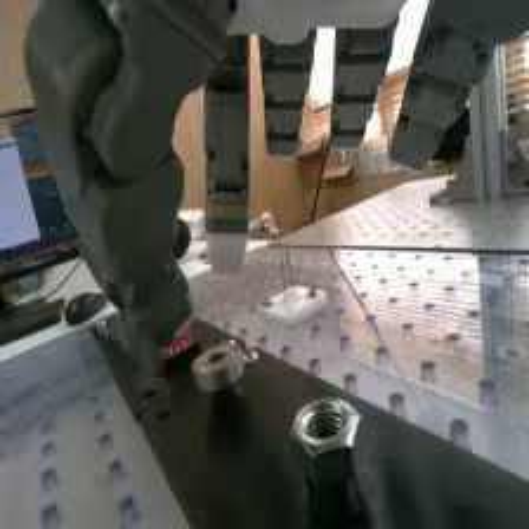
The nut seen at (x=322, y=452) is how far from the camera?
Around 8.4 cm

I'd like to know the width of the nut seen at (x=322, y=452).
Around 1.7 cm

